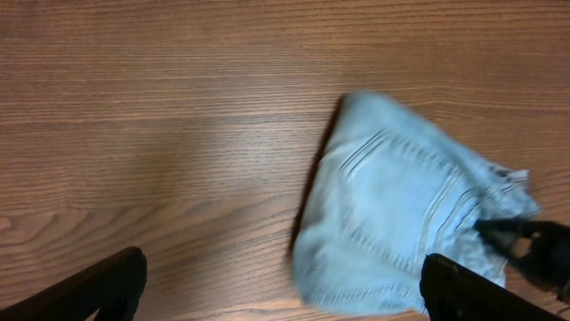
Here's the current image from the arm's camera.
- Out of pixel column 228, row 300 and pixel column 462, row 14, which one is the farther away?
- Pixel column 462, row 14.
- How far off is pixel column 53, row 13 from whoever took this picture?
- 285 mm.
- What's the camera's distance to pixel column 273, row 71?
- 335 mm.
